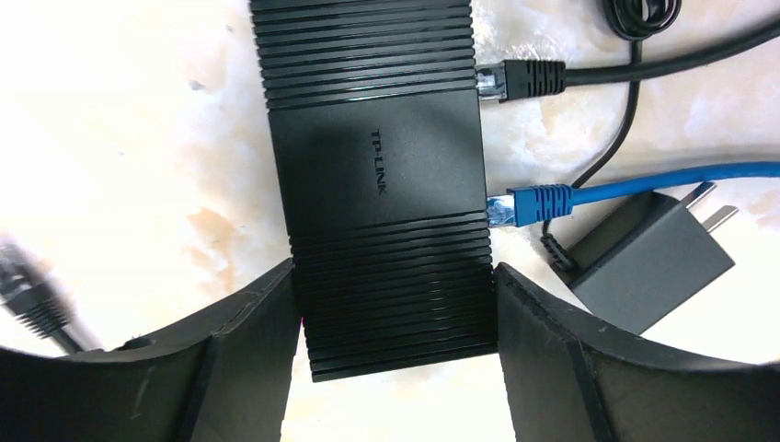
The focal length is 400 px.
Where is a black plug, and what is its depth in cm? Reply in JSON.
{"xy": [648, 257], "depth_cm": 14.0}
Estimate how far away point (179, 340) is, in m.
0.08
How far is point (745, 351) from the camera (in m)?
0.18
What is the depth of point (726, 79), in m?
0.15
